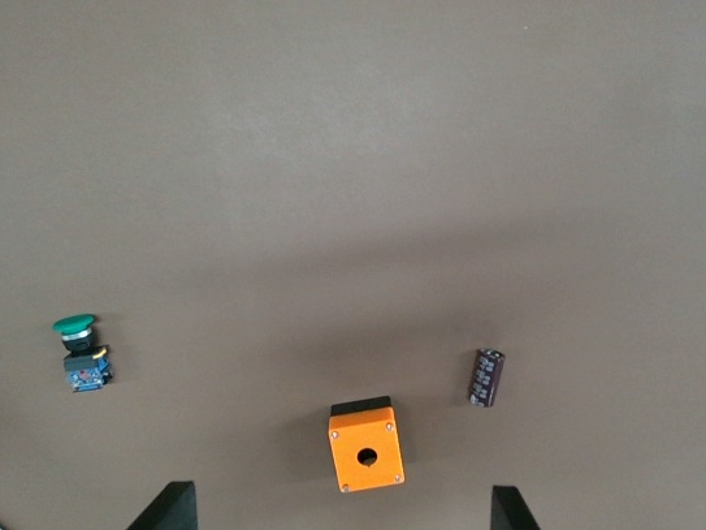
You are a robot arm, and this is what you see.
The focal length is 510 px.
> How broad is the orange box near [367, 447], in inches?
about 2.9 in
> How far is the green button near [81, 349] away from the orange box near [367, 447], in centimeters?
about 32.2 cm
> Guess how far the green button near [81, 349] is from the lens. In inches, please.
about 20.9 in
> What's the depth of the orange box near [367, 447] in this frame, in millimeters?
about 542 mm
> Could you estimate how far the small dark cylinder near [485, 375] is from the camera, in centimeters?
about 57.0 cm
